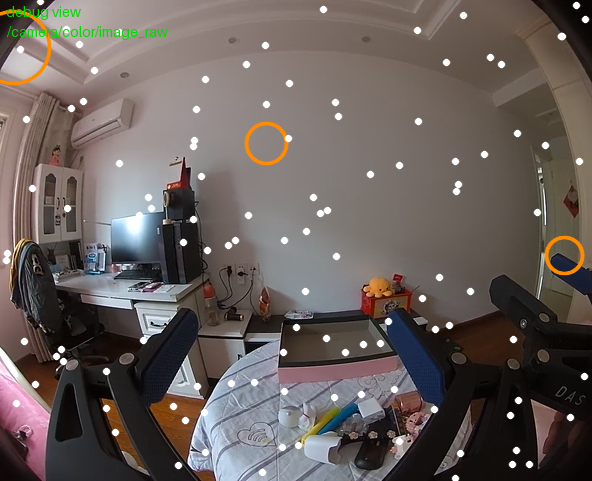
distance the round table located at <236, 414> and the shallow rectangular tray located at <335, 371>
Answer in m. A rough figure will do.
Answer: 0.2
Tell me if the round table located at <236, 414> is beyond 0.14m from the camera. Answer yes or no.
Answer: yes
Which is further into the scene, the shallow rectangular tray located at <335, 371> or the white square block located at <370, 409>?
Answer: shallow rectangular tray
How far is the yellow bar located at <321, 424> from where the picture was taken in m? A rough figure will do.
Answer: 0.3
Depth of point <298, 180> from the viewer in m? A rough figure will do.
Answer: 1.5
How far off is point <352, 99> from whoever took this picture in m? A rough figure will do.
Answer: 1.5
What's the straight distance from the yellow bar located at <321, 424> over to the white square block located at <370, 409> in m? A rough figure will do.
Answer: 0.1
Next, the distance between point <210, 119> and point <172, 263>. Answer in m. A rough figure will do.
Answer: 1.1
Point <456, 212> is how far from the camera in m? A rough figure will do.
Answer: 1.6
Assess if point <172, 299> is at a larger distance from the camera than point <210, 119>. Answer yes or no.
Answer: no
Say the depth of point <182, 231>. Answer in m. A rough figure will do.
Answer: 1.2
